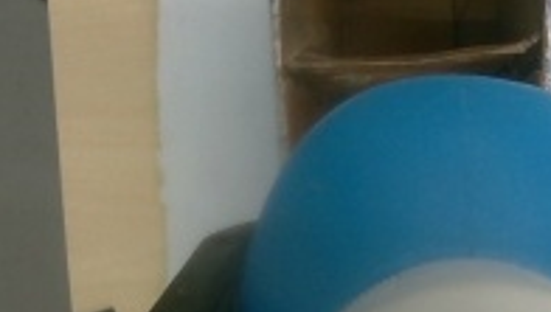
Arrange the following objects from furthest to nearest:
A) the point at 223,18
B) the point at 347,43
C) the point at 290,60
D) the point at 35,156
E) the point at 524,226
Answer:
the point at 35,156 → the point at 223,18 → the point at 347,43 → the point at 290,60 → the point at 524,226

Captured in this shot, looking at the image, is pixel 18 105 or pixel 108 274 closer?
pixel 108 274

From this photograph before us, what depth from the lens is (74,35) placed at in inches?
18.35

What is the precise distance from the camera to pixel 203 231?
0.430 metres

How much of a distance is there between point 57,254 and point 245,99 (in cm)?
86.1

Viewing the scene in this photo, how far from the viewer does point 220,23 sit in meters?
0.429

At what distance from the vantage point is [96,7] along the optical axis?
461mm

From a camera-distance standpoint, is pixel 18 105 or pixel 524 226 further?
pixel 18 105

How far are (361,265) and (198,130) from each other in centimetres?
36.4

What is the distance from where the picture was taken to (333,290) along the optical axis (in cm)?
7.6

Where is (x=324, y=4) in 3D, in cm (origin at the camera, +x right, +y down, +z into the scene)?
(2.8, -8.1, 33.8)

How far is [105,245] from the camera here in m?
0.462

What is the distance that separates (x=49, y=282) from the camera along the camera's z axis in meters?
1.173

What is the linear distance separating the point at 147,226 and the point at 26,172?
0.815 meters

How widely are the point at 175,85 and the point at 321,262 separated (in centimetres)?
37.1

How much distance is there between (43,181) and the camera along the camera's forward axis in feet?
3.863

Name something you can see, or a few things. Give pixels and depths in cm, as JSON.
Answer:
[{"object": "bottle", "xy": [462, 212], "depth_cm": 7.4}]

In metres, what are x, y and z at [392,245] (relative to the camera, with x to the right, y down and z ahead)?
(0.014, 0.011, 0.074)
